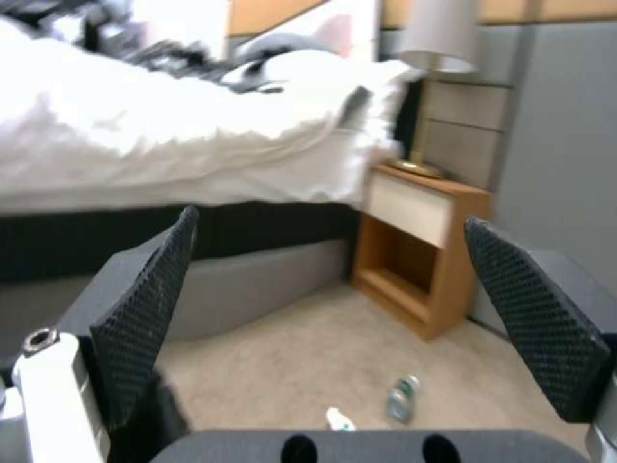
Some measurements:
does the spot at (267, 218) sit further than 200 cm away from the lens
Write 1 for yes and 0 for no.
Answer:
0
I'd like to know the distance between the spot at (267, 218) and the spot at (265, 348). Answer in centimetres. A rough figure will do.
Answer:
30
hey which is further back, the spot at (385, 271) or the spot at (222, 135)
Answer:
spot at (385, 271)
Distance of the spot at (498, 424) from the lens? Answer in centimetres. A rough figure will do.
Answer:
85
